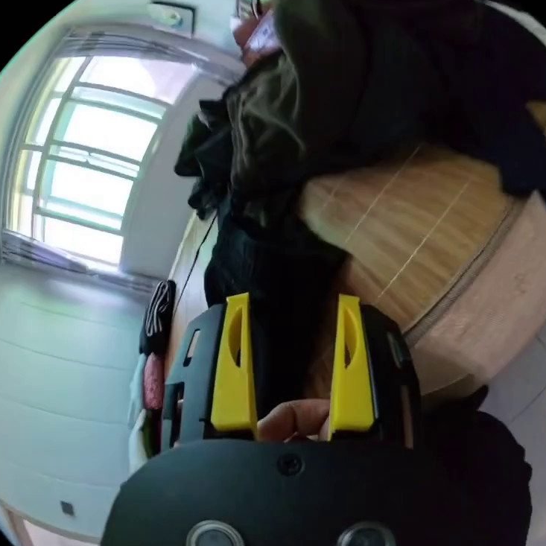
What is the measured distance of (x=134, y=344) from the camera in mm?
3185

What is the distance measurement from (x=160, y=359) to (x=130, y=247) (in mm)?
2848

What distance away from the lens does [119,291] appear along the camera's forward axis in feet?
12.556

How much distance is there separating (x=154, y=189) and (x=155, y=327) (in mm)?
2680

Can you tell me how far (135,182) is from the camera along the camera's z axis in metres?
3.079

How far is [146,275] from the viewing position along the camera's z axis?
404.0cm

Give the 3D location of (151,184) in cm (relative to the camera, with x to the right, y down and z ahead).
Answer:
(-208.1, -156.7, 314.8)

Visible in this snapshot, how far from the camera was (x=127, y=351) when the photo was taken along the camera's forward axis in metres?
2.985

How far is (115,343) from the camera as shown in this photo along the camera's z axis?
2.970 meters

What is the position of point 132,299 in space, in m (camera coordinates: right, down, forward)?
(-3.002, 0.456, 3.901)

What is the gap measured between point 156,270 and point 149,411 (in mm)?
3260

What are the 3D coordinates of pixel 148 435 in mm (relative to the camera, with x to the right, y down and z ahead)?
(-1057, 1230, 1172)

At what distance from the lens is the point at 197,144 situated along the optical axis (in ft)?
2.398

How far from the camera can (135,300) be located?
3.930m

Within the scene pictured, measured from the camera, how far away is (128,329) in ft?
10.955
